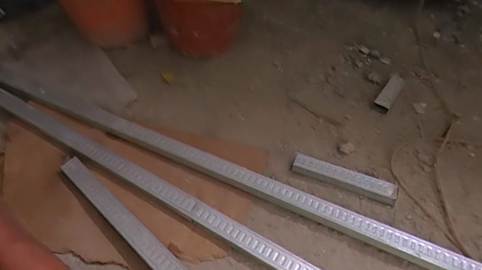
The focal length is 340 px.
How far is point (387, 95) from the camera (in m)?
0.75
